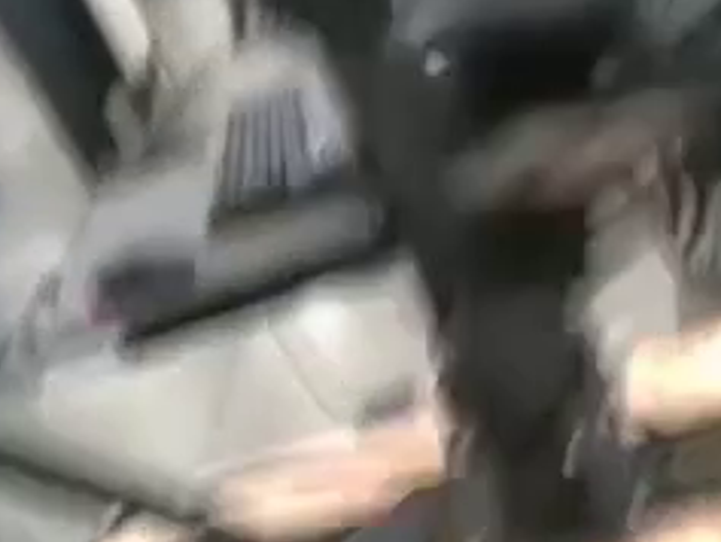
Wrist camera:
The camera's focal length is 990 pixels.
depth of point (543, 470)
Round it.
23 inches.
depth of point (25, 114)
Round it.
176 inches.
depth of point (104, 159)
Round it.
171 inches.
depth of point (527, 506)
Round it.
23 inches.
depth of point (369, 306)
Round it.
109 inches.
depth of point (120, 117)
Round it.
171 inches.
